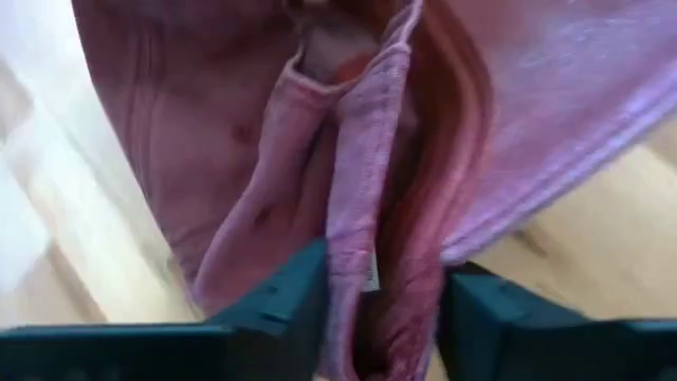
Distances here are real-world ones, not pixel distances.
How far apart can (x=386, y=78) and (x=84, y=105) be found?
183 mm

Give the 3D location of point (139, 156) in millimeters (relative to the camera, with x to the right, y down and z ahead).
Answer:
(-98, -17, 161)

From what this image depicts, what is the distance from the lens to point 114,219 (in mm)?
175

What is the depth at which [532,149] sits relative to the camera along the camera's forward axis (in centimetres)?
8.8

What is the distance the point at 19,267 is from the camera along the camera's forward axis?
0.188 m

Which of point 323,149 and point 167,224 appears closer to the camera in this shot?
point 323,149

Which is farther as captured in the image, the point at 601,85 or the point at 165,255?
the point at 165,255

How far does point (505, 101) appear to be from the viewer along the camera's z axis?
98 millimetres

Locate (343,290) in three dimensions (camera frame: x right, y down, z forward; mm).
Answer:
(-1, 25, 86)

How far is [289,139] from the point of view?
121 millimetres

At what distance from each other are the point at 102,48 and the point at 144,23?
0.077 feet

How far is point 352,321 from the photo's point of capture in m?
0.086

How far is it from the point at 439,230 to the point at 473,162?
0.021 m

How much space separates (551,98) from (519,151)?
0.067 feet

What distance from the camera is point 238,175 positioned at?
149mm

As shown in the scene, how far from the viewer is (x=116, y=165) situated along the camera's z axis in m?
0.178

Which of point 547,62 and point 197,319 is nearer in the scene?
point 547,62

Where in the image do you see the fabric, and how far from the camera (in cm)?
[354,201], 9.0 cm
